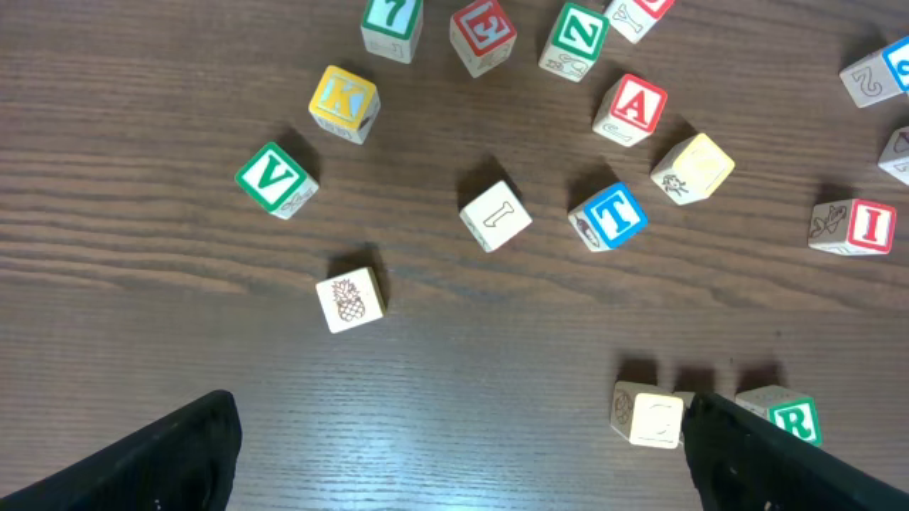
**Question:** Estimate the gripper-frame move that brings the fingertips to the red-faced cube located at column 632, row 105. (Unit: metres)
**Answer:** right: 0.106, up: 0.032 and forward: 0.218

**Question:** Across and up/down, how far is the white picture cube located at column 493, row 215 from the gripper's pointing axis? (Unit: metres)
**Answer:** right: 0.021 and down: 0.024

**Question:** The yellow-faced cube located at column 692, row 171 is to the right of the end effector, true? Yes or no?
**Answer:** yes

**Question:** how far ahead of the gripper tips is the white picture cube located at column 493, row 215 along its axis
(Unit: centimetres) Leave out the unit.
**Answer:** 17.9

